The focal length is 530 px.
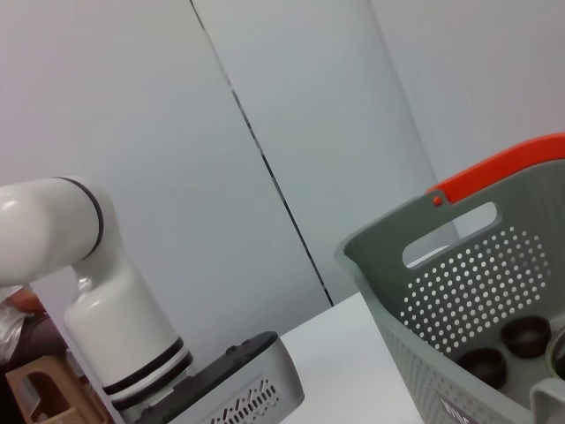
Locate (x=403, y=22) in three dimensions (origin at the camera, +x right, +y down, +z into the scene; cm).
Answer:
(15.6, -26.1, 72.9)

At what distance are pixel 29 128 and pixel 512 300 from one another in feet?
2.098

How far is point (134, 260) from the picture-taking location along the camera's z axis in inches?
31.19

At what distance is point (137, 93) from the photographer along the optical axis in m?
0.746

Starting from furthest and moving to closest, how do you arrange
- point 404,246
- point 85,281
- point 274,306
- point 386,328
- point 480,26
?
1. point 274,306
2. point 480,26
3. point 404,246
4. point 386,328
5. point 85,281

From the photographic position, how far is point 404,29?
735 millimetres

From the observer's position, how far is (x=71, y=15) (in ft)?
2.330

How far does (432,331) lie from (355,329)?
8.05 inches

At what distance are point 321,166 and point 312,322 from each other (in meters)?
0.238

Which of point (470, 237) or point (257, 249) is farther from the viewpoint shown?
point (257, 249)

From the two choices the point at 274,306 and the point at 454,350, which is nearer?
the point at 454,350

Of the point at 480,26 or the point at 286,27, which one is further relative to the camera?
the point at 286,27

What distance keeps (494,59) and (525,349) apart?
319 millimetres

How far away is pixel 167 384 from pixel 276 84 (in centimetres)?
53.9

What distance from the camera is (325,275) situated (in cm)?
85.7

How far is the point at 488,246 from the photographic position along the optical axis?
1.785ft

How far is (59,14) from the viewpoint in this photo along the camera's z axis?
707 mm

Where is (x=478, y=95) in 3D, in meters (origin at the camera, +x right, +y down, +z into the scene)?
(0.235, -0.148, 0.666)

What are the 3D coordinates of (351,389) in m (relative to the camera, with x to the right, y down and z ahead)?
(0.073, 0.198, 0.611)

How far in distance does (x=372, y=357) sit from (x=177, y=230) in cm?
33.8

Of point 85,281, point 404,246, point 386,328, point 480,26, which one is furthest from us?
point 480,26

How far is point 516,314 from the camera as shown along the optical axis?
0.563m

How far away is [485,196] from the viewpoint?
53.5 centimetres
